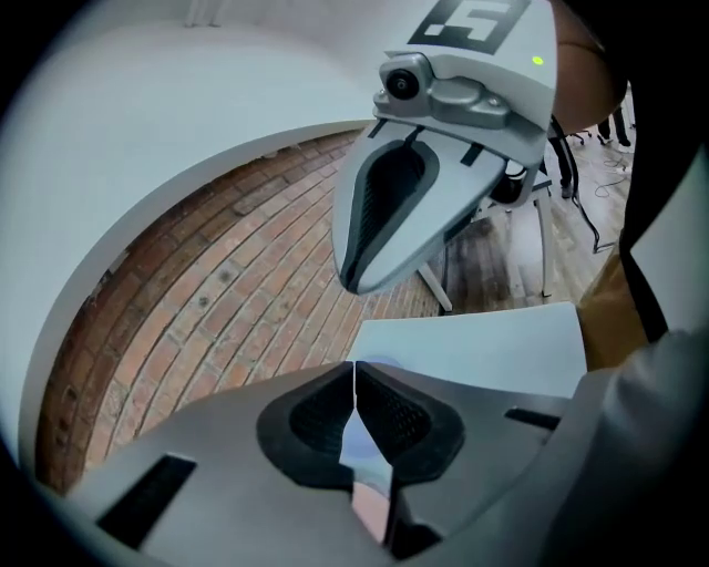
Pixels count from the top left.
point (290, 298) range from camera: 51.8 cm
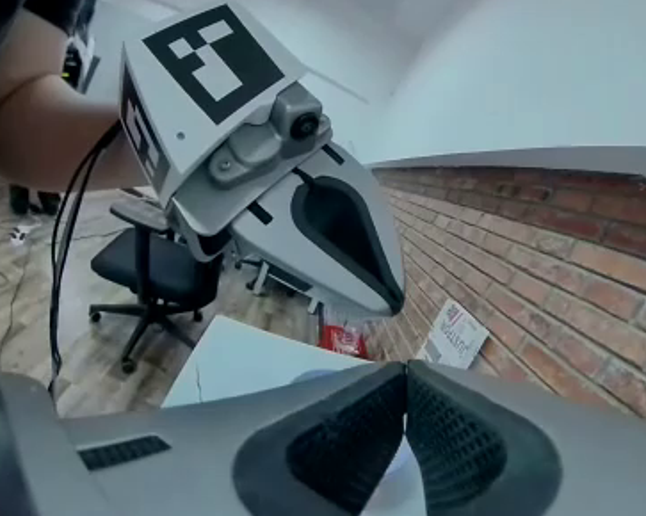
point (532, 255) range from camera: 53.9 cm
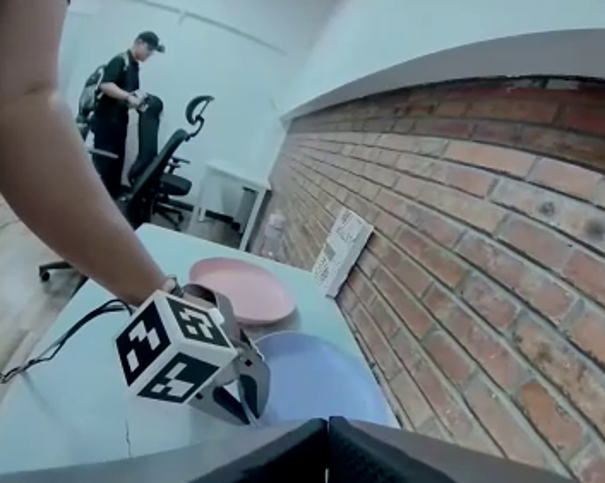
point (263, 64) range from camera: 305.0 cm
